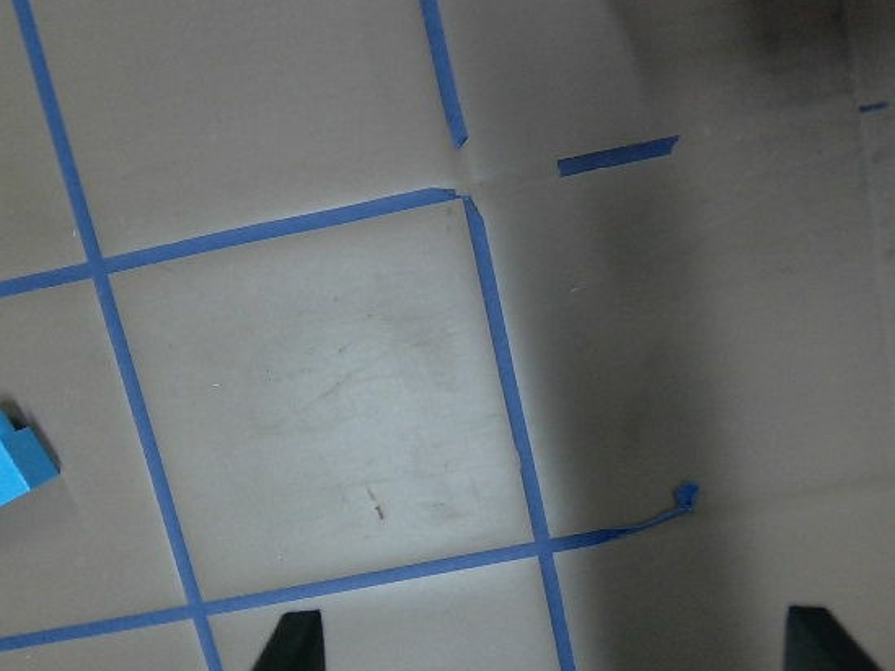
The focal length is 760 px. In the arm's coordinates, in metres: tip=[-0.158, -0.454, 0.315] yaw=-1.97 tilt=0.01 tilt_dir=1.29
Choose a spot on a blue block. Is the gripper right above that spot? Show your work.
Blue block: at (12, 461)
Where the gripper would land: (529, 379)
Gap right in the image: about -0.319 m
Gap up in the image: about -0.040 m
Image right, in the arm's axes = (cos(yaw), sin(yaw)) = (cos(-1.97), sin(-1.97)) = (-0.389, -0.921)
Image up, in the arm's axes = (-sin(yaw), cos(yaw)) = (0.921, -0.389)
Move = gap right * image right + gap up * image up = -0.319 * (-0.389, -0.921) + (-0.040) * (0.921, -0.389) = (0.087, 0.309) m
Target = tip + move = (-0.158, -0.454) + (0.087, 0.309) = (-0.071, -0.145) m
Length of the move = sqrt(0.087^2 + 0.309^2) = 0.321 m
Lined up (within 0.02 m)? 0.321 >= 0.02, so no
